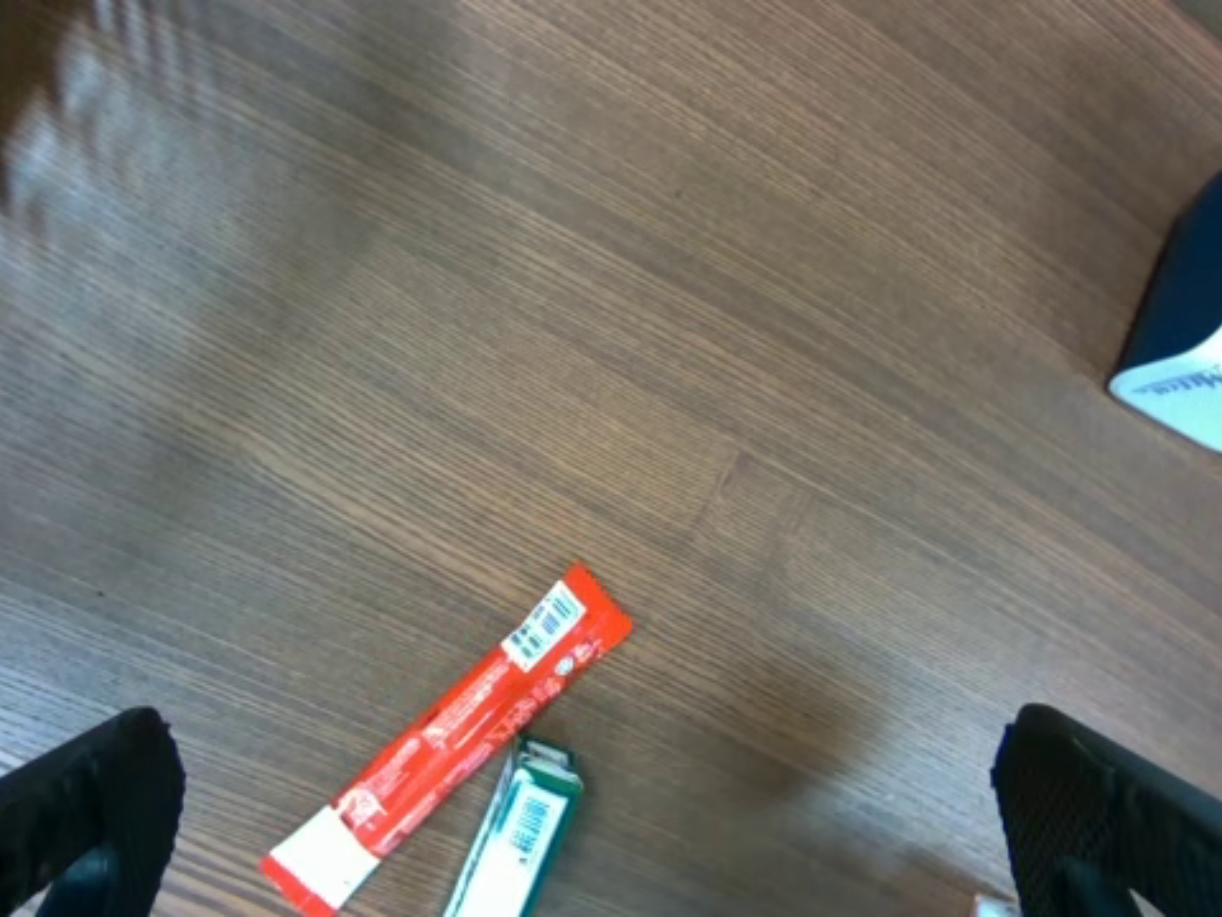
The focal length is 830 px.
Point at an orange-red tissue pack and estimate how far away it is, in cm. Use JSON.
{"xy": [322, 862], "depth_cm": 29.7}
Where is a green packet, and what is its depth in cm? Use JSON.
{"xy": [535, 793], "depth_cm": 28.1}
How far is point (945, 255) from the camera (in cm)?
35.6
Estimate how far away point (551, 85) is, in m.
0.319
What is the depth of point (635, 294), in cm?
32.6
